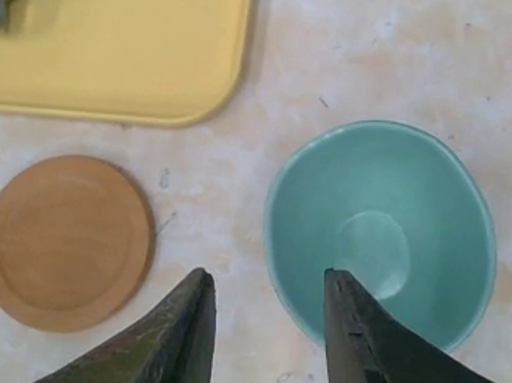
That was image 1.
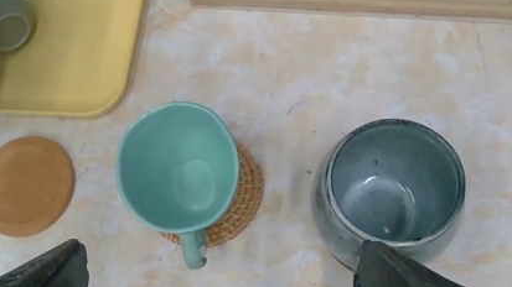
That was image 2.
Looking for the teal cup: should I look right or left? left
